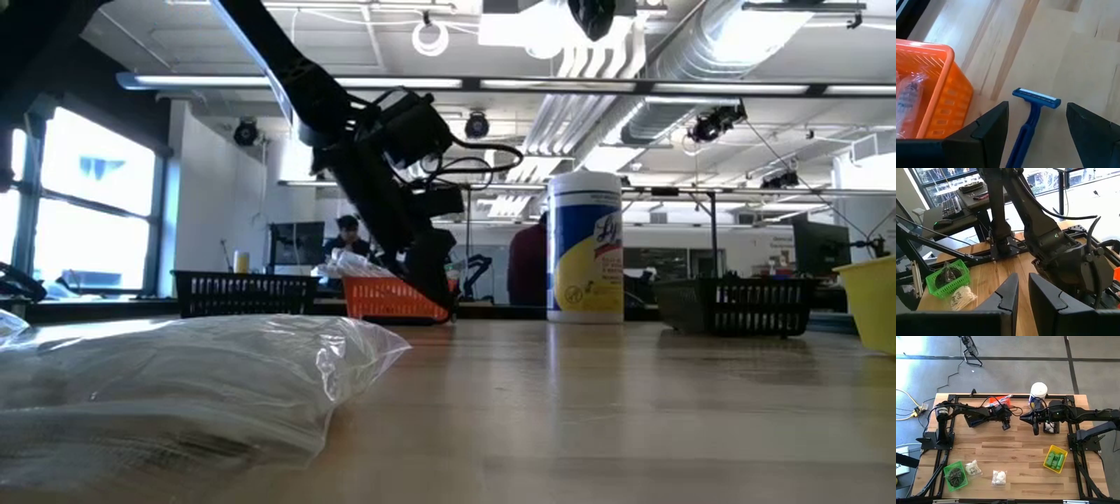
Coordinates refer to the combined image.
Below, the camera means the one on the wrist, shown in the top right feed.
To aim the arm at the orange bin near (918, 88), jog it 11 cm left and 0 cm up.
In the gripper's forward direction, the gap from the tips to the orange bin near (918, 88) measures 4 cm.
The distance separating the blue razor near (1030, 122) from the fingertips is 2 cm.
